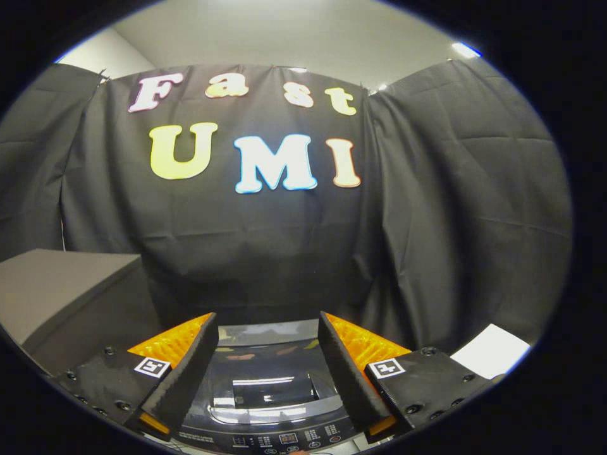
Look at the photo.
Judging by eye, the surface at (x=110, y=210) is 61.5cm from the camera.
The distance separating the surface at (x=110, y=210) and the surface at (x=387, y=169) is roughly 136.7cm.
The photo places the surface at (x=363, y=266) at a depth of 107.0cm.
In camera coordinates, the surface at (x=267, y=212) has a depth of 88.4cm.
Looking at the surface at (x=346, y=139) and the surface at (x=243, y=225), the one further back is the surface at (x=346, y=139).
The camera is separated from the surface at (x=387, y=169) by 99.5cm.
